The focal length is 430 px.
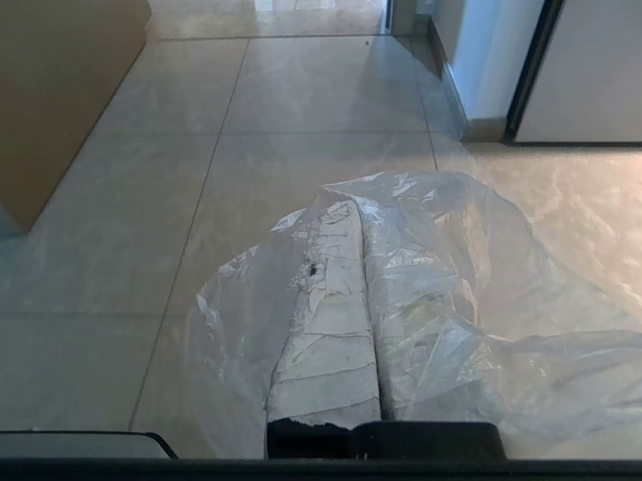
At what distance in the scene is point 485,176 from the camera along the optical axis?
1.111m

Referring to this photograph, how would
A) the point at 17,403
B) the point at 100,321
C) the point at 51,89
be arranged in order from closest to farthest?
1. the point at 17,403
2. the point at 100,321
3. the point at 51,89

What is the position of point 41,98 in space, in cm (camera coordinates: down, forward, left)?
(-36.1, 109.0, 71.2)

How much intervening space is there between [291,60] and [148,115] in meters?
0.539

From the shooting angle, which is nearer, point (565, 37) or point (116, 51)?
point (565, 37)

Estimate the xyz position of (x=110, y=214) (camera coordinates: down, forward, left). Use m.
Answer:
(-0.066, 1.079, 0.530)

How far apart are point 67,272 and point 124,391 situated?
1.135 ft

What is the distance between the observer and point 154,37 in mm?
1706

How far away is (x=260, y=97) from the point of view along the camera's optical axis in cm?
139.5

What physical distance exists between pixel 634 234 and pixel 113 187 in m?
1.284

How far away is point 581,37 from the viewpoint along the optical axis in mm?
960

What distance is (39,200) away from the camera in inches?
42.51

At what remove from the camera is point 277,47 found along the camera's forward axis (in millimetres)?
1607

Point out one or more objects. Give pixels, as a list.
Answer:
- trash bag (461,300)

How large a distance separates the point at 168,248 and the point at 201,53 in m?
0.935

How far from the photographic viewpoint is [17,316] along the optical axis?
89.5 centimetres

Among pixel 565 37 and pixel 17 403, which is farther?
pixel 565 37

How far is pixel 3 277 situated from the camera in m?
0.962
